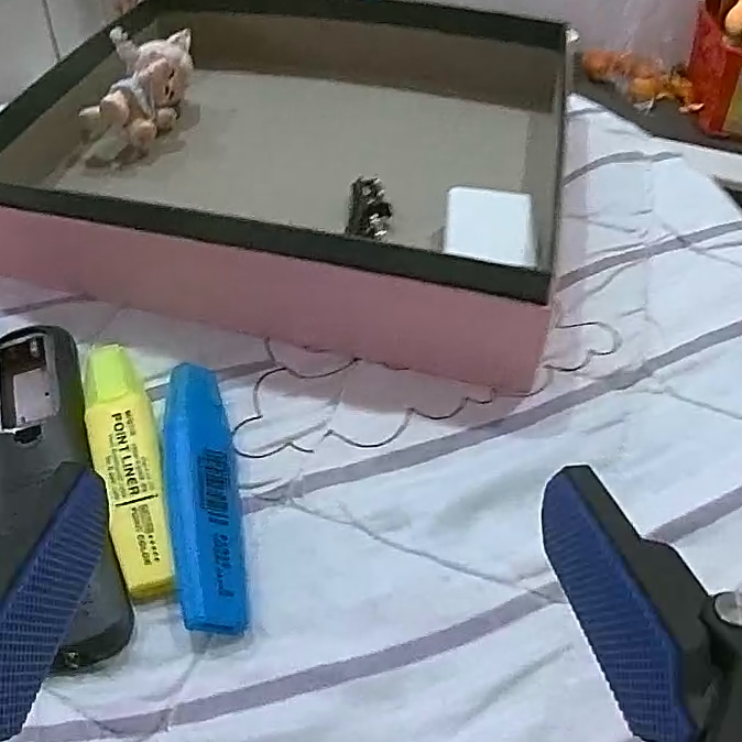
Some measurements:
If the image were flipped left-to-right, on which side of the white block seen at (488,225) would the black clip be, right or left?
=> right
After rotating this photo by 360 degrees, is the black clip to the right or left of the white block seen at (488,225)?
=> left
